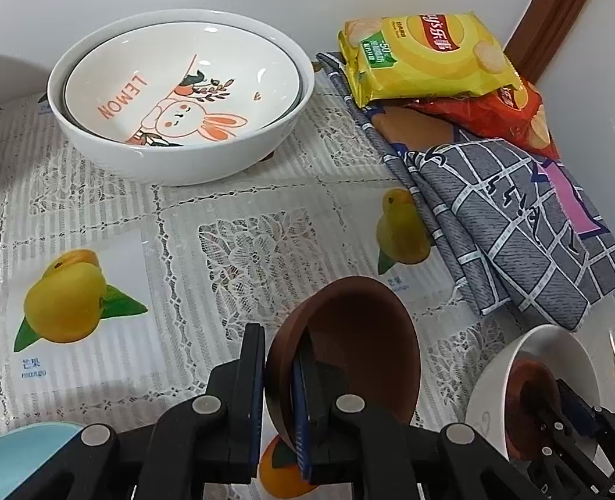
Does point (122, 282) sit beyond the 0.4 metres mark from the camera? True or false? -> false
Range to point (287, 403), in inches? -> That's 4.0 inches.
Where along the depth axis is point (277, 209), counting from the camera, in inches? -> Looks like 9.9 inches.
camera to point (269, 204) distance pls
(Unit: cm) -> It's about 25.3 centimetres away.
